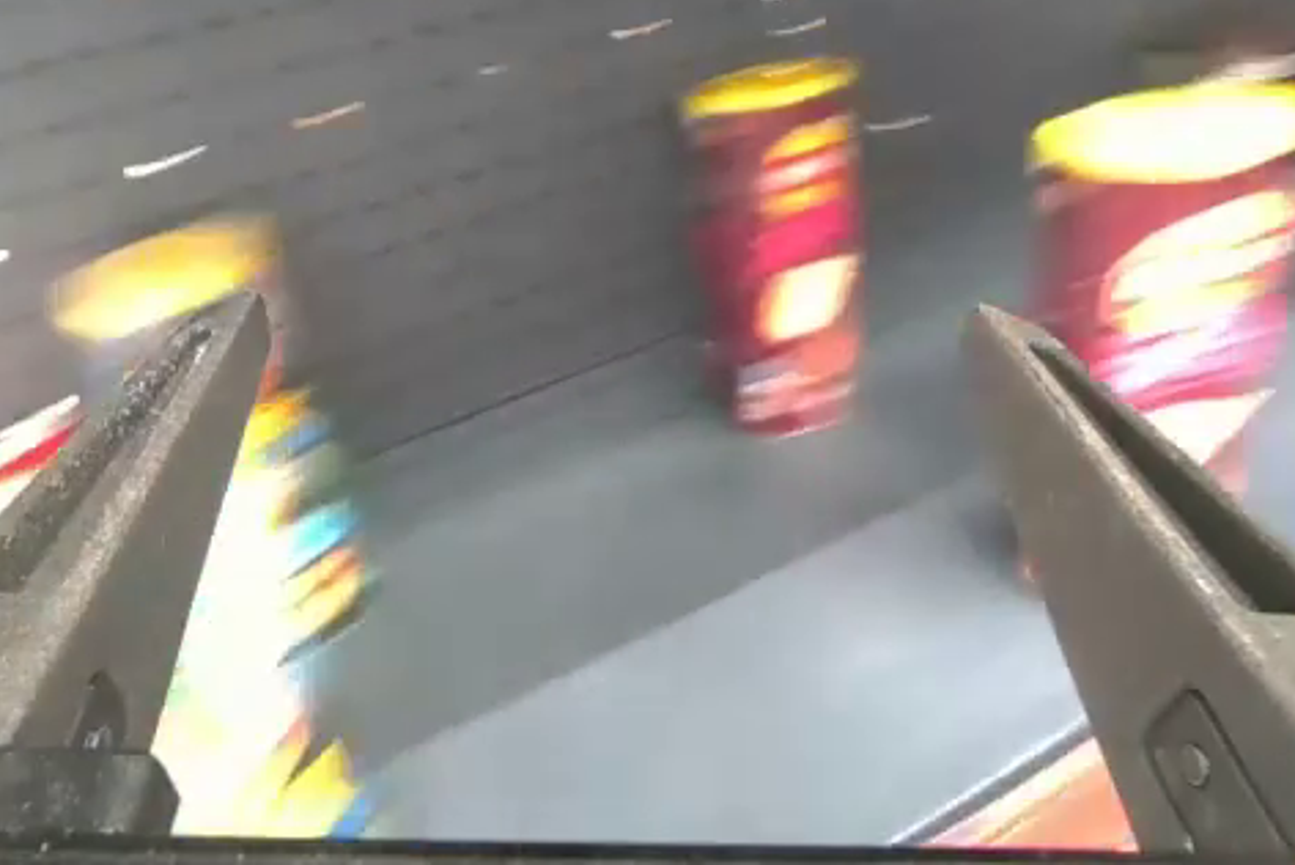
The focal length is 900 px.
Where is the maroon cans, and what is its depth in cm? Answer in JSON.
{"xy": [777, 248], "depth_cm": 48.3}
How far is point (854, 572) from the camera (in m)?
0.44
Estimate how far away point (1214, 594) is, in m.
0.08
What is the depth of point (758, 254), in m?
0.48
